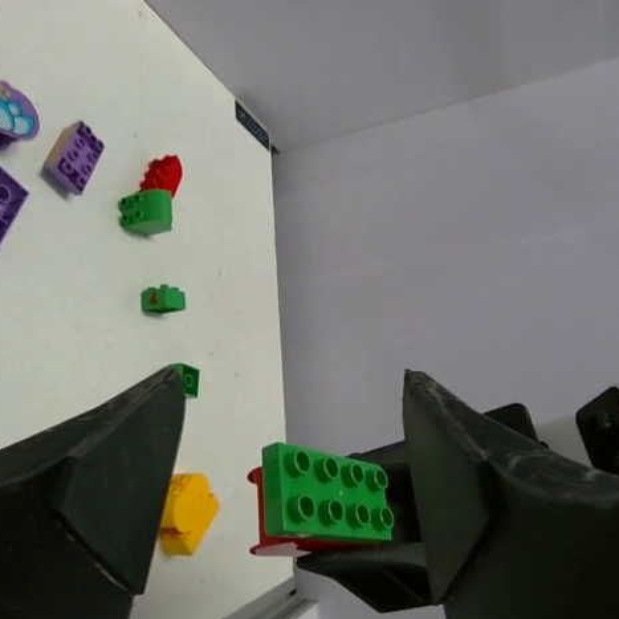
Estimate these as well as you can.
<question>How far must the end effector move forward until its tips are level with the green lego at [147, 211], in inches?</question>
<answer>12.6 inches</answer>
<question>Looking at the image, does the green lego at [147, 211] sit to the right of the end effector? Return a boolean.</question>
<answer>false</answer>
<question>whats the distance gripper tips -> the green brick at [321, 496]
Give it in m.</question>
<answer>0.068 metres</answer>
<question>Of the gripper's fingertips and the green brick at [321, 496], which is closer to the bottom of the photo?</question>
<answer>the green brick at [321, 496]</answer>
